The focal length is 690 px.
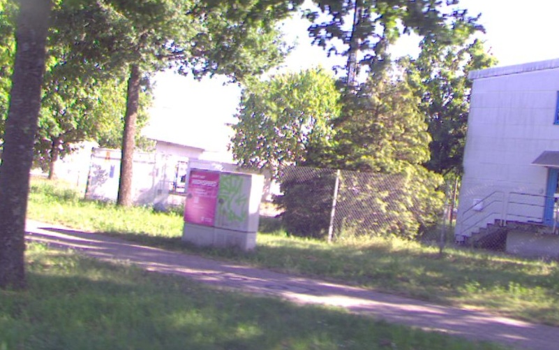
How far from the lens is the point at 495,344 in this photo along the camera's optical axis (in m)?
6.80

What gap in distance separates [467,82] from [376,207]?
1288cm

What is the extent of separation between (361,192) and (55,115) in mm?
23358

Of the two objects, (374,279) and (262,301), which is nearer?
(262,301)

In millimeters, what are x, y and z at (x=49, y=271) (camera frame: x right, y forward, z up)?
(-2669, 8210, -1089)

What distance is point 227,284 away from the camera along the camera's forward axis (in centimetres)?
901

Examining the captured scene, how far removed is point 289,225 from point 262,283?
975 centimetres

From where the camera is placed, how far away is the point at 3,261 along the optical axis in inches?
260

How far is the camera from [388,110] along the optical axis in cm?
1919

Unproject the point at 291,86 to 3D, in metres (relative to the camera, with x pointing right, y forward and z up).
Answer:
(0.93, 50.78, 6.16)

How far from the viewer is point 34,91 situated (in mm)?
6749

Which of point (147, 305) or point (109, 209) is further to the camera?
point (109, 209)

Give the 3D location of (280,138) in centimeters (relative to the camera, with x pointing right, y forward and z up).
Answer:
(14, 5054, 251)

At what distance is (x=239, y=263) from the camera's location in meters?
11.4

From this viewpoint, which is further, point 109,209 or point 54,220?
point 109,209

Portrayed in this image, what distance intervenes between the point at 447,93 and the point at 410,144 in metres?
12.8

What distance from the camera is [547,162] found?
24306 millimetres

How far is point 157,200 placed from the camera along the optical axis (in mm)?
20387

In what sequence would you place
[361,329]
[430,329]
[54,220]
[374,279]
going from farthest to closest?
[54,220]
[374,279]
[430,329]
[361,329]

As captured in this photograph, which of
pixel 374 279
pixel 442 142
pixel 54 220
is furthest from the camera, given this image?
pixel 442 142

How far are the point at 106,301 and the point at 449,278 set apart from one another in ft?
21.5

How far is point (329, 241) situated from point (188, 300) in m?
9.91

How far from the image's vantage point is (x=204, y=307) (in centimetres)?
708
